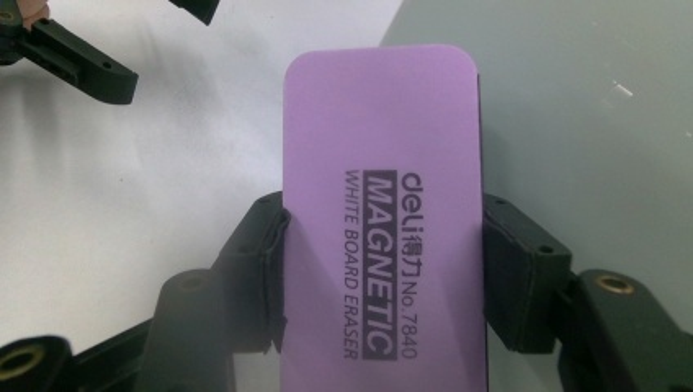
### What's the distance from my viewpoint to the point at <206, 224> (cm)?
19.2cm

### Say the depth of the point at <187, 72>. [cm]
26.6cm

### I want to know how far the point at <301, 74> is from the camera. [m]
0.093m

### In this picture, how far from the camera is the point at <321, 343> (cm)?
8.6cm

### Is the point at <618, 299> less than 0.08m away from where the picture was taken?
yes

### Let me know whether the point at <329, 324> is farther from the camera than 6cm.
yes

